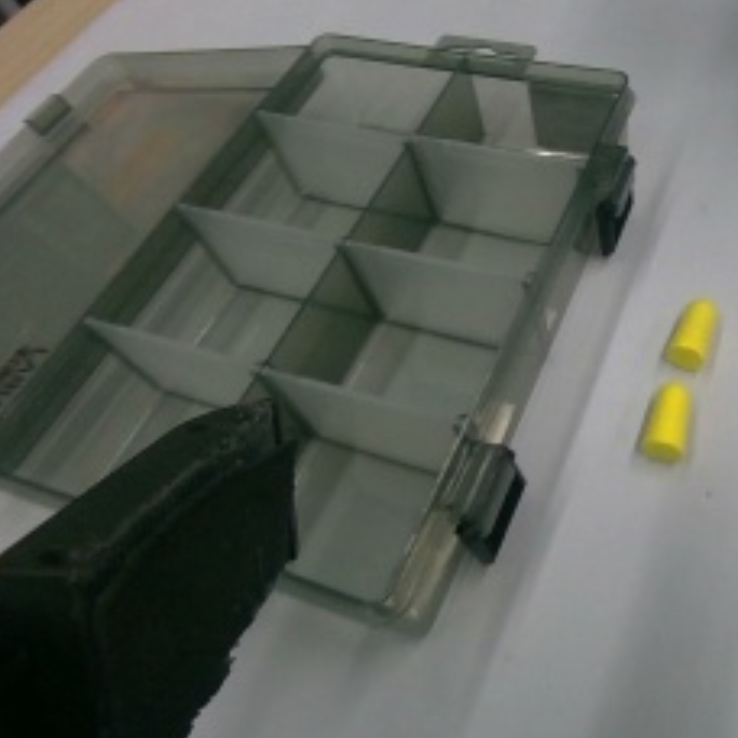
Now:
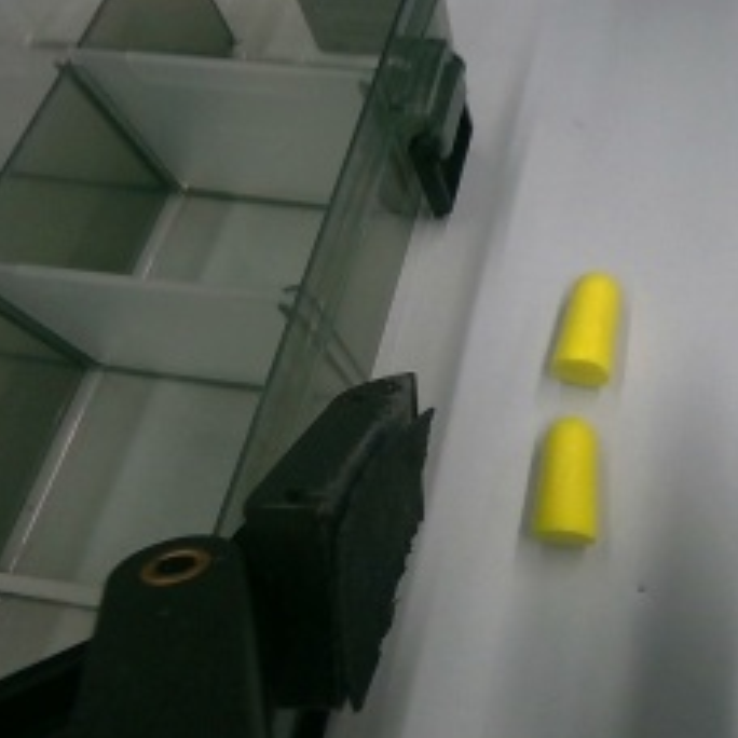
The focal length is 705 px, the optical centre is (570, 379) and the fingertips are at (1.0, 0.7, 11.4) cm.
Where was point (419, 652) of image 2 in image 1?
[563, 511]
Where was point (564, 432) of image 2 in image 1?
[669, 392]
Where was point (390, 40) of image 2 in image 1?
[597, 145]
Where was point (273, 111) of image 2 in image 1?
[519, 180]
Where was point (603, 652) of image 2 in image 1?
[679, 526]
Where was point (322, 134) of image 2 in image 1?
[544, 197]
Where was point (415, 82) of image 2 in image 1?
[607, 171]
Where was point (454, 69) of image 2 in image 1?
[629, 165]
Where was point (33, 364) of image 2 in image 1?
[346, 316]
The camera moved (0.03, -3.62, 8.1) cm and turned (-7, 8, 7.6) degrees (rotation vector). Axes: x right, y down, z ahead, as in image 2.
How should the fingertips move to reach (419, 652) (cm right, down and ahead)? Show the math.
In image 1: (563, 511)
Lens distortion: small
Corrected for the turn = (563, 511) rotated by (7, -8, -7.6) degrees = (477, 431)
Parallax in y = 431 - 652 = -221 px
Pixels from centre = 431 - 379 = 52 px
Depth = (focal length * move down - pixels from centre * move ahead) / parallax = (705 * (-3.62) - 52 * 8.1) / (-221) = (-2552.1 - 421.2) / (-221) = -2973.3 / (-221) = 13.5 cm
Right of the camera = (x - centre x) * depth / focal length = (419 - 570) * 13.5 / 705 = -2.9 cm
Down from the camera = (y - centre y) * depth / focal length = (652 - 379) * 13.5 / 705 = 5.2 cm
Offset = (right, down, depth) - fingertips = (-2.9, 5.2, 13.5) - (1.0, 0.7, 11.4) = (-3.9, 4.5, 2.1) cm
Between the fingers? no
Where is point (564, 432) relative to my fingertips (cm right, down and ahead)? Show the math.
In image 1: (669, 392)
Lens distortion: small
Corrected for the turn = (669, 392) rotated by (7, -8, -7.6) degrees = (566, 299)
Parallax in y = 299 - 432 = -133 px
Pixels from centre = 299 - 379 = -80 px
Depth = (focal length * move down - pixels from centre * move ahead) / parallax = (705 * (-3.62) - (-80) * 8.1) / (-133) = (-2552.1 - (-648)) / (-133) = -1904.1 / (-133) = 14.3 cm
Right of the camera = (x - centre x) * depth / focal length = (564 - 570) * 14.3 / 705 = -0.1 cm
Down from the camera = (y - centre y) * depth / focal length = (432 - 379) * 14.3 / 705 = 1.1 cm
Offset = (right, down, depth) - fingertips = (-0.1, 1.1, 14.3) - (1.0, 0.7, 11.4) = (-1.1, 0.4, 2.9) cm
Between the fingers? no
